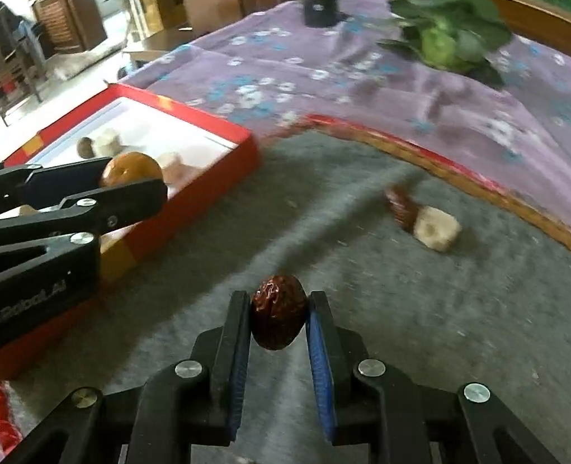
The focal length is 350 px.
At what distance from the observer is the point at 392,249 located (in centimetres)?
21.6

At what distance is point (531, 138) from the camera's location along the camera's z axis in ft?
0.821

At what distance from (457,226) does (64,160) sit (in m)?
0.383

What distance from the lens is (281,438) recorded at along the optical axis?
0.496ft

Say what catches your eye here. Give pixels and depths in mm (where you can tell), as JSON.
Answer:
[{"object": "loose date", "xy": [403, 204], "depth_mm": 220}, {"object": "wrinkled date", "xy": [278, 319], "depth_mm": 111}, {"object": "red tray", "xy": [207, 162]}, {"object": "grey mat", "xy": [520, 322], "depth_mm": 171}, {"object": "orange", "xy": [130, 168], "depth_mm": 150}]

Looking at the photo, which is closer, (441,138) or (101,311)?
(101,311)

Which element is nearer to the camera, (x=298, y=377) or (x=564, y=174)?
(x=298, y=377)

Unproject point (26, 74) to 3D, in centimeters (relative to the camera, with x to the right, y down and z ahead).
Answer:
(-245.7, -147.8, 232.7)

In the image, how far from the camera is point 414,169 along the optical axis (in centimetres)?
24.8

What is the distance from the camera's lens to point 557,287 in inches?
7.02

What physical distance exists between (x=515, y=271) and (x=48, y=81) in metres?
3.859

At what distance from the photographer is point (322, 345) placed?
0.294 feet

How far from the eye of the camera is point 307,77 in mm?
375

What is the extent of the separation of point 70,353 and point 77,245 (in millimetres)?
149

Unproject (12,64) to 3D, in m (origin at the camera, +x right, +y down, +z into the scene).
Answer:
(-2.368, -1.428, 2.012)

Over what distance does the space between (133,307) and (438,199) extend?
22.2 cm

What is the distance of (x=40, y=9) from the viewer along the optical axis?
282.6 centimetres

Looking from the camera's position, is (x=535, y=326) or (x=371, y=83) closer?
(x=535, y=326)
